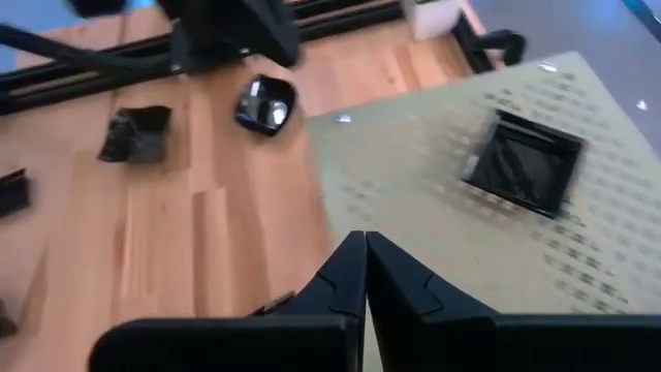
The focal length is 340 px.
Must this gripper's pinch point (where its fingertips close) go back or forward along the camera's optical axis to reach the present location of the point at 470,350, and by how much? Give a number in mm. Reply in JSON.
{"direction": "back", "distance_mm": 69}

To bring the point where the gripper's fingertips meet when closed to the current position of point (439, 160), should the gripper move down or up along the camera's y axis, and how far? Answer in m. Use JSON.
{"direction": "up", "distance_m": 0.038}

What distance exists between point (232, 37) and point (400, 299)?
0.209 m

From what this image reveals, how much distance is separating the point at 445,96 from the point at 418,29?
253mm

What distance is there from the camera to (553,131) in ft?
0.740

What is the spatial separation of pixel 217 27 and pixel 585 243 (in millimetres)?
276

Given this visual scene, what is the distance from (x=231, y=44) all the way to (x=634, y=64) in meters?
1.504

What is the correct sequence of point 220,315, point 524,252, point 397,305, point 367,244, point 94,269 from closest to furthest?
point 397,305 < point 367,244 < point 524,252 < point 220,315 < point 94,269

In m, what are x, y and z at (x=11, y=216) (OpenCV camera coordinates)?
(-0.440, 0.039, 0.450)

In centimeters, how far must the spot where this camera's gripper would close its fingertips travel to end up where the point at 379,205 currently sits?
13.2

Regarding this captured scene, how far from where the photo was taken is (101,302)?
1.267 ft

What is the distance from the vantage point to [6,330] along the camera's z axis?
0.378 meters

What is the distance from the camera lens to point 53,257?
41.7 centimetres

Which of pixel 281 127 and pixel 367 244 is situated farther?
pixel 281 127

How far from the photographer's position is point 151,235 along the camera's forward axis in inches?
16.34

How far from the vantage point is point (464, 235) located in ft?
0.736

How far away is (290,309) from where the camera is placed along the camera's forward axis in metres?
0.060

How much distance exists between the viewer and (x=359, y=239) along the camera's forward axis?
3.83 inches

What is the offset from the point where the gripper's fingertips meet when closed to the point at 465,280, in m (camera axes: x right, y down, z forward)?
(0.071, 0.040, 0.103)

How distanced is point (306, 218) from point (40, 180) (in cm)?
39.2

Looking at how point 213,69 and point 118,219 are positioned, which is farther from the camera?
point 213,69

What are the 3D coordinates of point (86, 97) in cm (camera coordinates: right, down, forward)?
(-40.0, -14.3, 52.9)

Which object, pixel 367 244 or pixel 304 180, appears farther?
pixel 304 180

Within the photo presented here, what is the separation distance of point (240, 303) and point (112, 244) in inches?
7.46

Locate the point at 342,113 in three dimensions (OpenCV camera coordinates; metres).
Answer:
(0.004, -0.061, 0.276)

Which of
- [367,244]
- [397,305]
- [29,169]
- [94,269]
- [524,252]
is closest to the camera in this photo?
[397,305]

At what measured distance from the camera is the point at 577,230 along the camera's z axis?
0.707 feet
